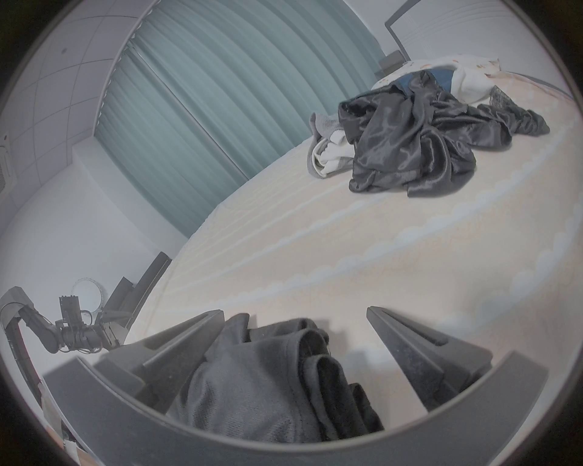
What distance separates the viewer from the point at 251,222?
1.300ft

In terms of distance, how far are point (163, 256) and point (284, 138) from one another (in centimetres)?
228.3

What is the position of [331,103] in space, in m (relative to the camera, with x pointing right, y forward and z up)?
(0.329, 1.045, 1.079)

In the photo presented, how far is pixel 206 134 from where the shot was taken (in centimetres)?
127.3

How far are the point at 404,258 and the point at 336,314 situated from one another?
0.225 feet

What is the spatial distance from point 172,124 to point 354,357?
2.07m

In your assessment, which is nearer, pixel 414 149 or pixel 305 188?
pixel 414 149

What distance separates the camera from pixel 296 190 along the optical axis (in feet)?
1.17

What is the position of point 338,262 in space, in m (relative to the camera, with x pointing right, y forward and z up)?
(0.045, 0.145, -0.027)

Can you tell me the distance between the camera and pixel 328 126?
256 millimetres

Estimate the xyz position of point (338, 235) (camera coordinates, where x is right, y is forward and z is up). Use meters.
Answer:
(0.052, 0.171, -0.001)

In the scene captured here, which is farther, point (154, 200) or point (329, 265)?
point (154, 200)

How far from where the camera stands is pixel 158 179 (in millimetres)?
1545

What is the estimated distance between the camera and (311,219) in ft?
0.75

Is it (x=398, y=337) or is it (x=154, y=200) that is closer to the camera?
(x=398, y=337)

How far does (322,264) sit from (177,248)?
8.708ft

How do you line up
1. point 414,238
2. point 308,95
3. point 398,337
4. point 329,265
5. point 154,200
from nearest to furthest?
point 398,337 < point 414,238 < point 329,265 < point 308,95 < point 154,200

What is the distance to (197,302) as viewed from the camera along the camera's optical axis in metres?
0.28

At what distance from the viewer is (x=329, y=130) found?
25.3cm

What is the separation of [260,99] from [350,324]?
158.0cm

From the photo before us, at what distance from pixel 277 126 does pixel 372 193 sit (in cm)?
138.9

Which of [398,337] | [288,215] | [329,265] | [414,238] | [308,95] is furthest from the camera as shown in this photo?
[308,95]

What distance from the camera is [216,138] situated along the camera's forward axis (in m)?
1.30
